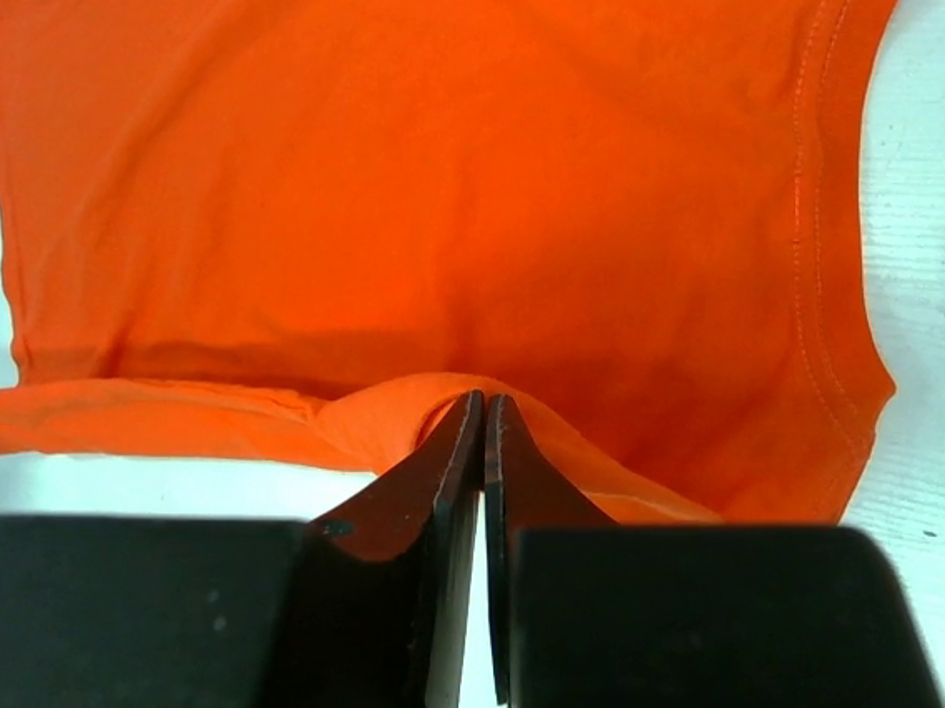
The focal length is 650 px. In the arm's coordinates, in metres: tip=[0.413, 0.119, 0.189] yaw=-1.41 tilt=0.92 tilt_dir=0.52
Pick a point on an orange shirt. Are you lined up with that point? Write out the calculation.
Orange shirt: pixel (331, 178)
Going straight down, the gripper lands at: (652, 359)
Gap right in the image ≈ -0.184 m
Gap up in the image ≈ 0.096 m
Image right, in the arm's axes = (cos(yaw), sin(yaw)) = (cos(-1.41), sin(-1.41)) = (0.160, -0.987)
Image up, in the arm's axes = (-sin(yaw), cos(yaw)) = (0.987, 0.160)
Move = gap right · image right + gap up · image up = -0.184 · (0.160, -0.987) + 0.096 · (0.987, 0.160) = (0.065, 0.197) m
New position = tip + move = (0.413, 0.119) + (0.065, 0.197) = (0.478, 0.316) m
Length of the move = √(0.065² + 0.197²) = 0.207 m
Lined up (within 0.02 m)? 0.207 ≥ 0.02, so no
